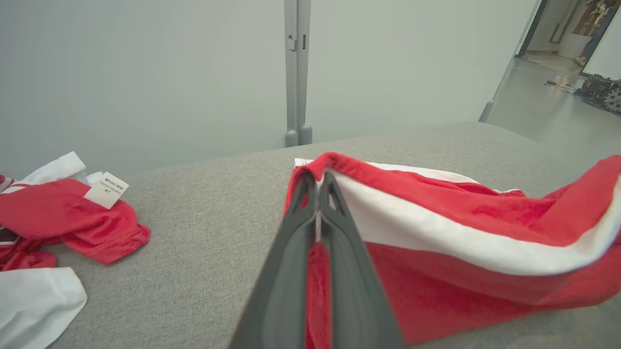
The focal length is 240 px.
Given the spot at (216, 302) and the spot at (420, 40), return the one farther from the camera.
spot at (420, 40)

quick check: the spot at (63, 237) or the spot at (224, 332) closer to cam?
spot at (224, 332)

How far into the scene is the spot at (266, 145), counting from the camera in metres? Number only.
0.698

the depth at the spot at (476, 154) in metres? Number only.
0.408

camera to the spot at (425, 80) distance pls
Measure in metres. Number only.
0.820

